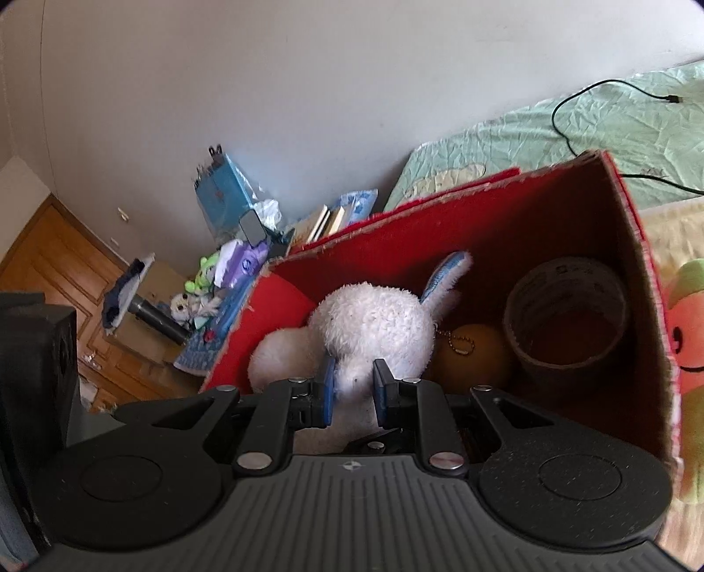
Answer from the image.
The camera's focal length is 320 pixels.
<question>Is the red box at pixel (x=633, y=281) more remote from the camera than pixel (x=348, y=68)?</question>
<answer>Nope</answer>
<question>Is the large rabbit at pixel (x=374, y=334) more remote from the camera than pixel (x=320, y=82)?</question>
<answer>Nope</answer>
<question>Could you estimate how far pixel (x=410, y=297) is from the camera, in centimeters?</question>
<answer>It's 16.1 centimeters away.</answer>
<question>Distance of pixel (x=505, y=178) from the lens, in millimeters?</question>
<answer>161 millimeters or so.</answer>
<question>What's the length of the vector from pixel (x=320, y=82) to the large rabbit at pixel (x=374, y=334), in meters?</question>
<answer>Best guess: 0.582 meters.</answer>
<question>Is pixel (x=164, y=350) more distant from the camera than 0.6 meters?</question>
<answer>Yep</answer>
